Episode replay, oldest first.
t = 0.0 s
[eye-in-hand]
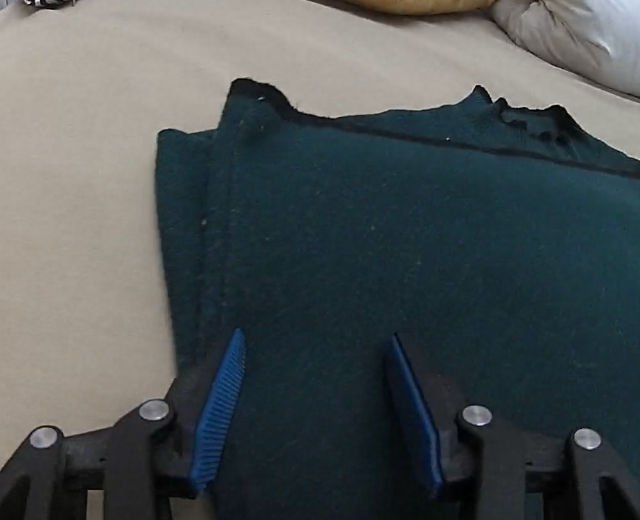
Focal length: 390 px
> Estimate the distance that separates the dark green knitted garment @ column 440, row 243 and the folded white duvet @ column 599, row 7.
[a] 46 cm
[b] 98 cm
[a]
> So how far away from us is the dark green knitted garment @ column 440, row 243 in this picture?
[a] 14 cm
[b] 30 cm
[a]
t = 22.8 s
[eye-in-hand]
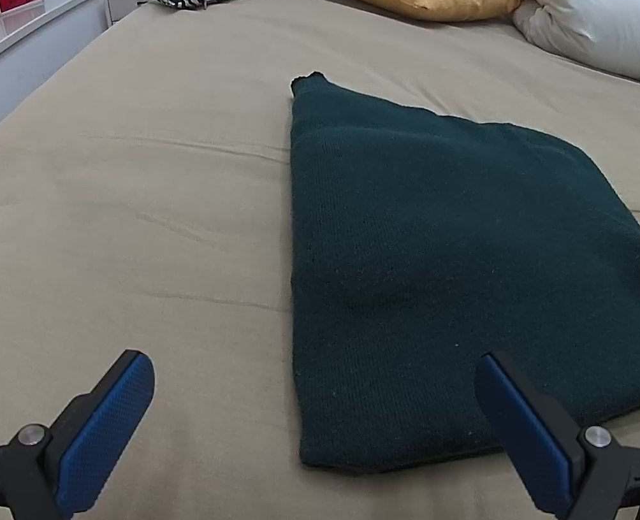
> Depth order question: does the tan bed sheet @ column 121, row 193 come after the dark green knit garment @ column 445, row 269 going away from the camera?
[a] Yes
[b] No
[a]
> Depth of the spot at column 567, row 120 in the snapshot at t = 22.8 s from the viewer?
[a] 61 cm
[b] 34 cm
[b]
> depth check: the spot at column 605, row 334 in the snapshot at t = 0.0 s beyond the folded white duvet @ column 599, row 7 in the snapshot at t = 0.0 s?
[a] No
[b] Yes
[a]
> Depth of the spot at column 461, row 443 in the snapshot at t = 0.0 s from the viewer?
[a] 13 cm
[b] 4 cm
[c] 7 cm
[c]
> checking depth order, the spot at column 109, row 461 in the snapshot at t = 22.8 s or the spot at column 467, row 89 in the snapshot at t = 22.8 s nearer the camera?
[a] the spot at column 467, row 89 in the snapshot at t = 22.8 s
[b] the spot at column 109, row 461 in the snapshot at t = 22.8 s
[b]
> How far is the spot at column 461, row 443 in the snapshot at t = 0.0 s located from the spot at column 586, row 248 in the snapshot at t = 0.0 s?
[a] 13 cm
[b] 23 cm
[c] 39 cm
[a]
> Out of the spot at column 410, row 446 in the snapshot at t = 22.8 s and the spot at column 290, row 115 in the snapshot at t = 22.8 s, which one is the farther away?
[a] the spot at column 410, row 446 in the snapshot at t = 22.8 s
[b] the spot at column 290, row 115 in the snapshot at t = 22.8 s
[b]
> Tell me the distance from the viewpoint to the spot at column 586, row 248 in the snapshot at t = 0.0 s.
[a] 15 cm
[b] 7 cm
[a]
